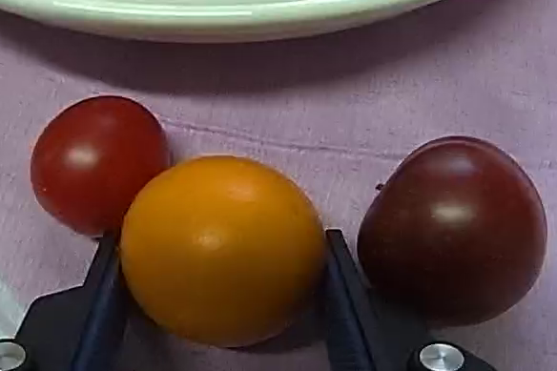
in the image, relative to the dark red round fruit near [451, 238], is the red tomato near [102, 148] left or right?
left
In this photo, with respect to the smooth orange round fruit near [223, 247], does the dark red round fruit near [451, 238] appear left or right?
right
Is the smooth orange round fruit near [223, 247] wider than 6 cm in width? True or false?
false
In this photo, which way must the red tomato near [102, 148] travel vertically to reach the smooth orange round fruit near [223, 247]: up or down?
down
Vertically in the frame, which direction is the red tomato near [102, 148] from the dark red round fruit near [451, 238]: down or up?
up
